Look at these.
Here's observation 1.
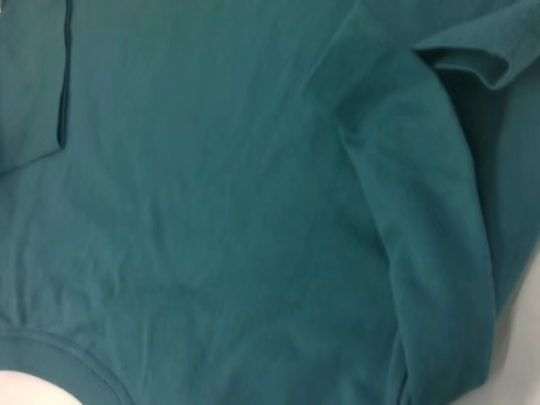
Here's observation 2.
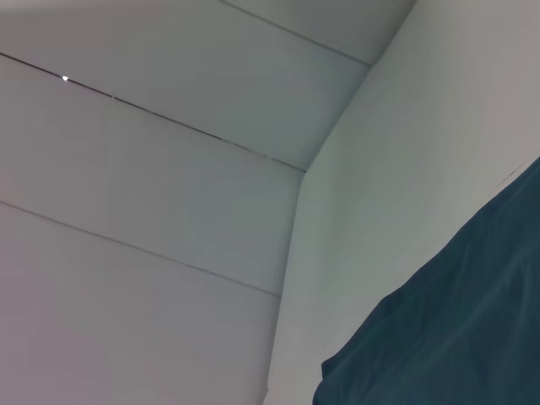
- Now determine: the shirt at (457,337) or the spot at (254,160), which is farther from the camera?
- the spot at (254,160)
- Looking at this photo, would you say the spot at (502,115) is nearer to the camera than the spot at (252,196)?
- yes
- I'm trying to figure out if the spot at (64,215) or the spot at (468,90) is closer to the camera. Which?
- the spot at (468,90)
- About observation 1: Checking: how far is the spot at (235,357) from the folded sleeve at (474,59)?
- 168 mm
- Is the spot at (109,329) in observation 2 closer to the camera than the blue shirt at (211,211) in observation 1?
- no
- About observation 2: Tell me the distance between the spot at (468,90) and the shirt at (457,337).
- 308 mm
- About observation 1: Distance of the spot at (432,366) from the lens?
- 195 mm
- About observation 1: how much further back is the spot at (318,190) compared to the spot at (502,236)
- 50 mm
